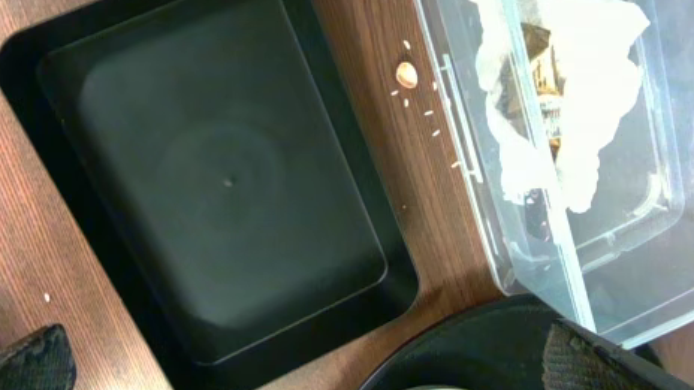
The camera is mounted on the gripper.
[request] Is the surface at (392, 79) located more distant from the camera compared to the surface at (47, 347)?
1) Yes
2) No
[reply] 1
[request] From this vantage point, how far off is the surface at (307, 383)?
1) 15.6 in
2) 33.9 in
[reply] 1
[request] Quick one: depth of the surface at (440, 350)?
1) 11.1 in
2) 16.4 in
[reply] 2
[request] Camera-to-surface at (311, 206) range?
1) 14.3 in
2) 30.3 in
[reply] 1
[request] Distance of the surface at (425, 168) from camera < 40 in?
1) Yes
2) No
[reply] 1
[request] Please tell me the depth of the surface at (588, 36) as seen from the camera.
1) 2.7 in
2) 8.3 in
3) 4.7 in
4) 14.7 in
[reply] 4
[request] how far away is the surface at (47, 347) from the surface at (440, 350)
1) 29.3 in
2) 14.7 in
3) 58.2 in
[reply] 2
